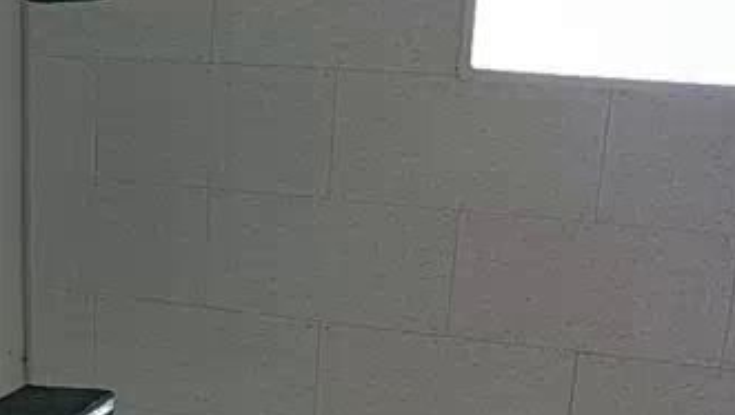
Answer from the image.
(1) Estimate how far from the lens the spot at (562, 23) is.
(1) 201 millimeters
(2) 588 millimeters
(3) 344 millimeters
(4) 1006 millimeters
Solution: (4)
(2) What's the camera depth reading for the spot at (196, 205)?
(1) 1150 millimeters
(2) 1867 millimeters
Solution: (1)
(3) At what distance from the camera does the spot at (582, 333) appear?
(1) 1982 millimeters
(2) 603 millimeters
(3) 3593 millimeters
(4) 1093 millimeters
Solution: (4)
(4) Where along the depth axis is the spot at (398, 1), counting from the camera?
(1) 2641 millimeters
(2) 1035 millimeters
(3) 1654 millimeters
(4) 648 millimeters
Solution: (2)
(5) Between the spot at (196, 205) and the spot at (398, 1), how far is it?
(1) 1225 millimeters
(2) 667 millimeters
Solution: (2)
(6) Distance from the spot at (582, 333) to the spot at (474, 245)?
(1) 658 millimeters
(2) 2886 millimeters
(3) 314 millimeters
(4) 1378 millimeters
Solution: (3)
